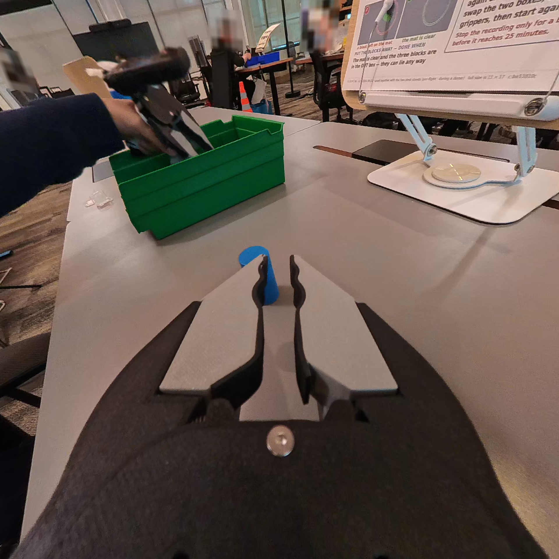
Prompt: What's the range from the camera to pixel (342, 194)? Measure in cm.
Response: 40.3 cm

Prompt: Where along the depth axis is pixel (457, 152), counting from the camera? Measure in cm.
Response: 43.8 cm

Prompt: How far does pixel (424, 151) lie from the point of view of this shot? Measure in cm.
Response: 40.5 cm

Prompt: Tell me the distance between pixel (500, 128) and pixel (208, 115). Measure in cm.
Response: 235.4 cm

Prompt: Say which is nearer to the lens: pixel (478, 350) or pixel (356, 386).
Response: pixel (356, 386)

